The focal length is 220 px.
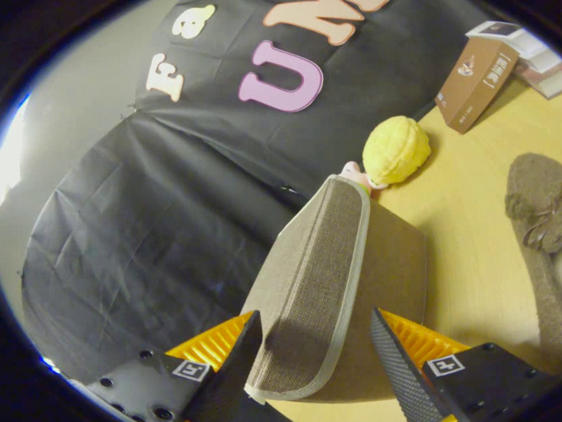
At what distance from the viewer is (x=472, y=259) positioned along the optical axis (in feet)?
0.591

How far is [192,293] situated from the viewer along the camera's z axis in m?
0.726

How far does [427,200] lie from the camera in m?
0.314

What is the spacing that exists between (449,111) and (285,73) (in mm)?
571

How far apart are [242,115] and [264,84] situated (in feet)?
0.632

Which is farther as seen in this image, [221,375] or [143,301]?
[143,301]

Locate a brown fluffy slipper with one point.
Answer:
(558, 247)

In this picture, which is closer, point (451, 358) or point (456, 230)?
point (451, 358)

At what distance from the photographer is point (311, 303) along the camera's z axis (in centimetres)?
14.5

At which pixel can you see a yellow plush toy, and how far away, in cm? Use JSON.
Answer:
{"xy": [396, 149], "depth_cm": 35.2}

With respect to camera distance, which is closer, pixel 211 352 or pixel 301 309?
pixel 211 352

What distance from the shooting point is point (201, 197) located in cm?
90.8

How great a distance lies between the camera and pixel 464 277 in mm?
178

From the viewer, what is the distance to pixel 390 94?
0.544 meters

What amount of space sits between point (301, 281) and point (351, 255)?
0.177 ft

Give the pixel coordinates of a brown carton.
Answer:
(474, 81)

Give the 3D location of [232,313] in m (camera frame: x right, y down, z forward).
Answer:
(-0.193, 0.419, 0.719)

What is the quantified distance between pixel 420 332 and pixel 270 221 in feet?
2.678

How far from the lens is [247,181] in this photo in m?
0.928

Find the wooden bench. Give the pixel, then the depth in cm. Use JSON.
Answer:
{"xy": [474, 260], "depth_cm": 17.6}

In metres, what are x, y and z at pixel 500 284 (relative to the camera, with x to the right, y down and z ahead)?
(0.219, 0.082, 0.126)

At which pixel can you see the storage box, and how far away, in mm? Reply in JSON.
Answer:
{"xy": [394, 267], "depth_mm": 204}
